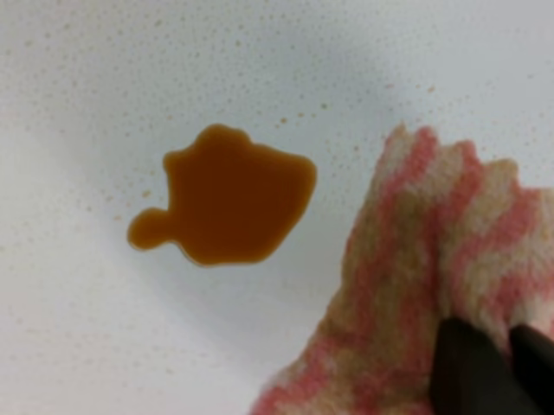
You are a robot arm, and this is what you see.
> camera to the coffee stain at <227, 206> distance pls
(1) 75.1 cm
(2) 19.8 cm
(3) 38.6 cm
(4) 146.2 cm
2
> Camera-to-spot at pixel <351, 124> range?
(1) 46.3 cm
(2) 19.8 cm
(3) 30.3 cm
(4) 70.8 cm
2
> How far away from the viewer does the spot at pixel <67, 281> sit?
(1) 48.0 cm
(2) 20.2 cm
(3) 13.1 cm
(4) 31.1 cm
2
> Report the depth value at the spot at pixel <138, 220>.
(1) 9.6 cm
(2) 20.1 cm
2
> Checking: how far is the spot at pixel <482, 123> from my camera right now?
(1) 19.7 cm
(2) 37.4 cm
1
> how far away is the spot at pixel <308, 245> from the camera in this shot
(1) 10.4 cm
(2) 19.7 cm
2
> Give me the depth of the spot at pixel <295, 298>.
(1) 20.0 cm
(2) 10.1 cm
1
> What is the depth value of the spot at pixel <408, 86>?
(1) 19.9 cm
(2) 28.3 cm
1
